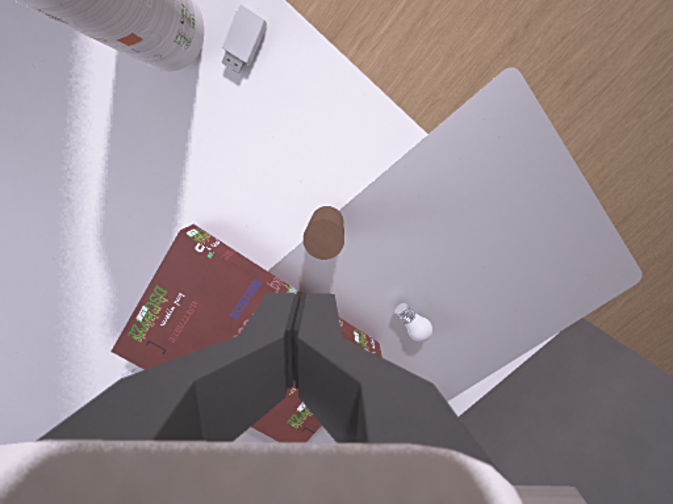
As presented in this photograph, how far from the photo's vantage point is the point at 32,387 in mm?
323

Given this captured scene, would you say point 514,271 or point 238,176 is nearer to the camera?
point 238,176

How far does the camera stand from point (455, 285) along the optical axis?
0.925ft

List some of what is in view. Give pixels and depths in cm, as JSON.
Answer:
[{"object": "book", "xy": [212, 311], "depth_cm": 26.6}, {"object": "plug", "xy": [242, 38], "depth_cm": 21.9}, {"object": "bulb", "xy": [414, 323], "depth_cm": 27.3}, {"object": "cylinder", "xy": [325, 234], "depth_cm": 20.8}]

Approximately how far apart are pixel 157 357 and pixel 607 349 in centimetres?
67.6

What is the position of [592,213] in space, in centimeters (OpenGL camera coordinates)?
(21.9, 3.3, -26.1)

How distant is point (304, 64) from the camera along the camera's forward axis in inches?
9.08

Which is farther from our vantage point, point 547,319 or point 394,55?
point 394,55

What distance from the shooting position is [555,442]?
0.496 m

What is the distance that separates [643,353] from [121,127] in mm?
1909

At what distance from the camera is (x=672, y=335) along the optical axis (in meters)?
1.282

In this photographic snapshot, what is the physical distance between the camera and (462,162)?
9.83 inches

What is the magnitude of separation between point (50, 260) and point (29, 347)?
10.4 cm

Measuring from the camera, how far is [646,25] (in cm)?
95.7

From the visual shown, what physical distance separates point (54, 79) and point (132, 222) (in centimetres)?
11.9

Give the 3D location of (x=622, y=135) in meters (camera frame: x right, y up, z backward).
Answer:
(0.987, 0.402, -1.053)

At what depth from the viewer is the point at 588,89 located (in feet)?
3.321

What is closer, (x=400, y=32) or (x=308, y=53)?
(x=308, y=53)
